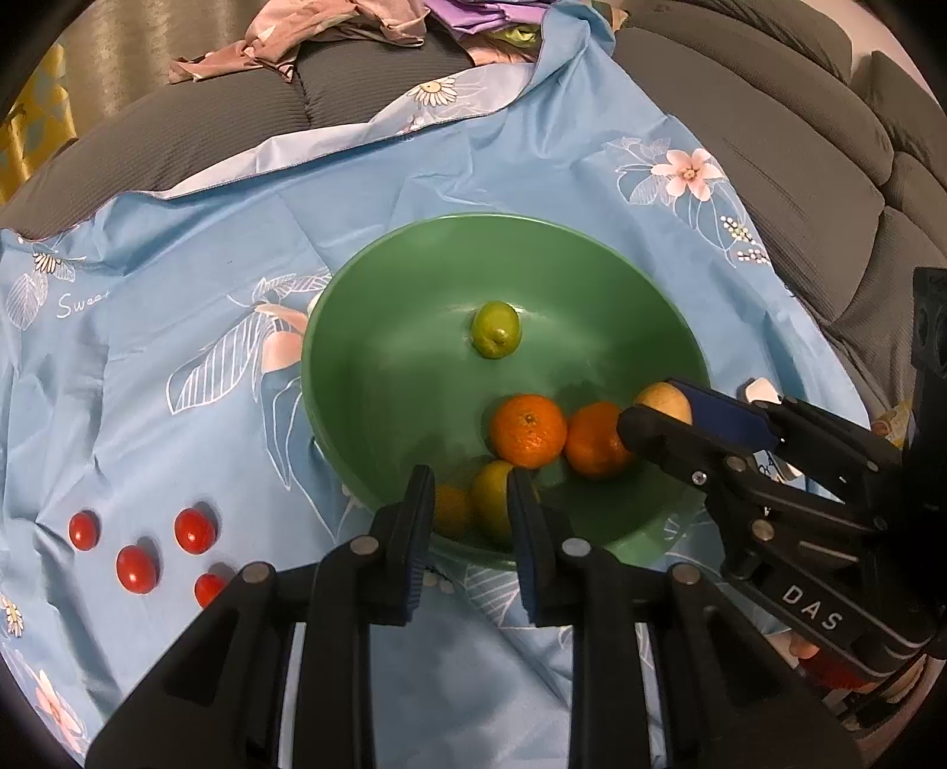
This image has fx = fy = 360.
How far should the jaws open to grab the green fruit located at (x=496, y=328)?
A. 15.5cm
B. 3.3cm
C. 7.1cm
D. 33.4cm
B
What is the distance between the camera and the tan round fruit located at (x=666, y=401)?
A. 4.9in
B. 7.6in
A
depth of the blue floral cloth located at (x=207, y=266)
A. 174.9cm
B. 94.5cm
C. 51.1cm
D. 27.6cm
D
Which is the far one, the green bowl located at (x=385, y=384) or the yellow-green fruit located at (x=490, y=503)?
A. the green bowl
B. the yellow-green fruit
A
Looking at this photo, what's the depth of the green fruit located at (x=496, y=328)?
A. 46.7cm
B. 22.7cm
B
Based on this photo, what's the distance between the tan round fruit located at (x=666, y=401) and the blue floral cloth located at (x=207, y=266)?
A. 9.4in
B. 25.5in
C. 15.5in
C
